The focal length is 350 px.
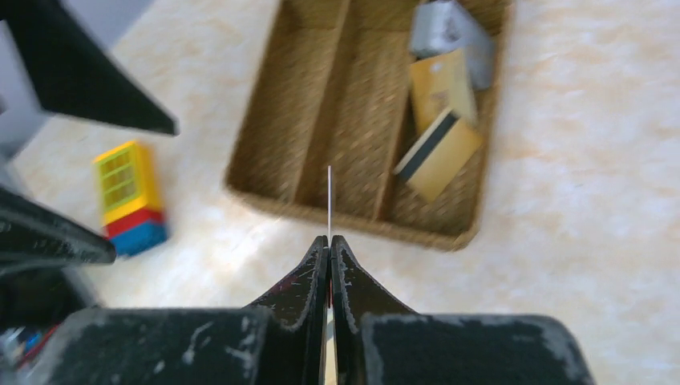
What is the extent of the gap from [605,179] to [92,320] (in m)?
0.41

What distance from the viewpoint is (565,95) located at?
35.6 centimetres

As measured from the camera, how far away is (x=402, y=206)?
36.7cm

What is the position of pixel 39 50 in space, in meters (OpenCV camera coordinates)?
(-0.152, -0.073, 0.173)

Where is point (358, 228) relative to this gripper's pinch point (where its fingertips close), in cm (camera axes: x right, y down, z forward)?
(2.2, 1.2, 19.2)

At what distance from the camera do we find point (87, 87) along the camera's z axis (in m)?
0.19

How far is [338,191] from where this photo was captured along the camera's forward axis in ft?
1.28

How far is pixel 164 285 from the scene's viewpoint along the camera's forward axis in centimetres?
41.9

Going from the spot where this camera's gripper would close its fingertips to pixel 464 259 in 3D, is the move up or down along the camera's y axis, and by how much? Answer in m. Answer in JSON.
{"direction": "down", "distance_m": 0.044}

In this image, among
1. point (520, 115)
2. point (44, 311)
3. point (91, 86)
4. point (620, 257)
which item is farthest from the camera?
point (44, 311)

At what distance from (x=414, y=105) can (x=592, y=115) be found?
178 mm

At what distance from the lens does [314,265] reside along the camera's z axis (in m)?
0.11

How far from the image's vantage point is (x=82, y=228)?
14.1cm

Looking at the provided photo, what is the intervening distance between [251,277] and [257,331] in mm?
382

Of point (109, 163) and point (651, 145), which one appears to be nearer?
point (651, 145)

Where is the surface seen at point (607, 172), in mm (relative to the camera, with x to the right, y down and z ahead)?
(257, -22, 329)

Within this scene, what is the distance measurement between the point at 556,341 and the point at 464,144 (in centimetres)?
35.2

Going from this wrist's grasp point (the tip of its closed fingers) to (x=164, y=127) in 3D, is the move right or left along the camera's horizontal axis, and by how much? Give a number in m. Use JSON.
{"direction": "left", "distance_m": 0.103}

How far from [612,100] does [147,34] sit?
0.62 m

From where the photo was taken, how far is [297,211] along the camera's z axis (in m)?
0.33

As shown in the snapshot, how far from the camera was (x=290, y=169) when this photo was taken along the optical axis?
41.2cm

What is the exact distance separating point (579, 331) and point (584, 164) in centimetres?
15.6

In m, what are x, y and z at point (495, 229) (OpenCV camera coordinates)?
(0.154, 0.035, 0.342)

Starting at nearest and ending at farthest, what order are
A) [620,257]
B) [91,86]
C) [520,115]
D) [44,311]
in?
1. [91,86]
2. [620,257]
3. [520,115]
4. [44,311]

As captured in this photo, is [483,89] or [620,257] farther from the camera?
[483,89]

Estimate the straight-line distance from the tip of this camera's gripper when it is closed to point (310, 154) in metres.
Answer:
0.22

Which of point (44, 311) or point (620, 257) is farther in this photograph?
point (44, 311)
